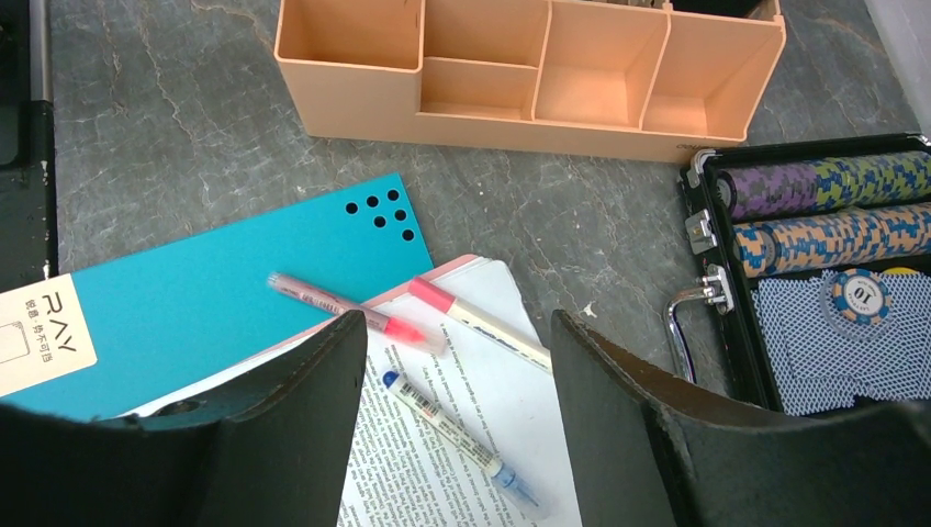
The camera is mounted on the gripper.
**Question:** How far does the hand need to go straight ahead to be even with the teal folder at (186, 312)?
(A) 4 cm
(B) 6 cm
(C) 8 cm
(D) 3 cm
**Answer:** (C) 8 cm

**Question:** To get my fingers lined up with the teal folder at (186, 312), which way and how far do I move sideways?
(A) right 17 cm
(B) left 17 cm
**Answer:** (B) left 17 cm

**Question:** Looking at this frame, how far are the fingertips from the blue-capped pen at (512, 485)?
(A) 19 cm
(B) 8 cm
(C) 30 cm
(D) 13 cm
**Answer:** (A) 19 cm

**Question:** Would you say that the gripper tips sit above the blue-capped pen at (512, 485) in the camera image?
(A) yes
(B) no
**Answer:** (A) yes

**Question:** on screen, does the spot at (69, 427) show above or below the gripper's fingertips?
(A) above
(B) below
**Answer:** (B) below

